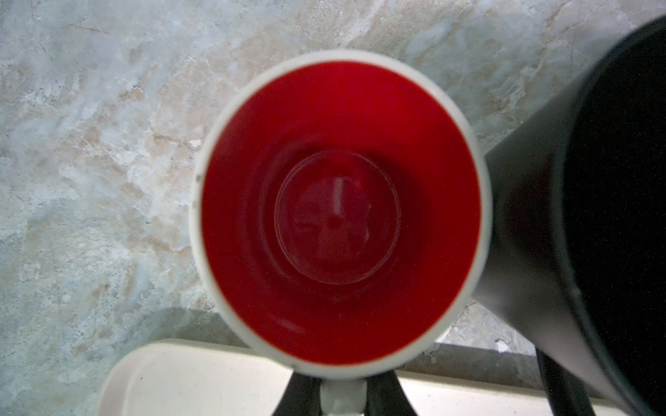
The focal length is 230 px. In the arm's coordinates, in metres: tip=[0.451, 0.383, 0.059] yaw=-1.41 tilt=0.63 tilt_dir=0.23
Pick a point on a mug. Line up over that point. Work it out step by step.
Mug: at (338, 208)
Going straight down, the gripper lands at: (339, 338)
Error right in the picture ~ -0.002 m
Error up in the picture ~ 0.053 m
Picture right, in the arm's axes = (cos(yaw), sin(yaw)) = (cos(-1.41), sin(-1.41)) = (0.160, -0.987)
Picture up, in the arm's axes = (-sin(yaw), cos(yaw)) = (0.987, 0.160)
Move = error right * picture right + error up * picture up = -0.002 * (0.160, -0.987) + 0.053 * (0.987, 0.160) = (0.052, 0.010) m
Goal = tip + move = (0.451, 0.383) + (0.052, 0.010) = (0.503, 0.393) m
Distance to move = sqrt(0.052**2 + 0.010**2) = 0.053 m
Lined up already (within 0.02 m)? 0.053 >= 0.02, so no
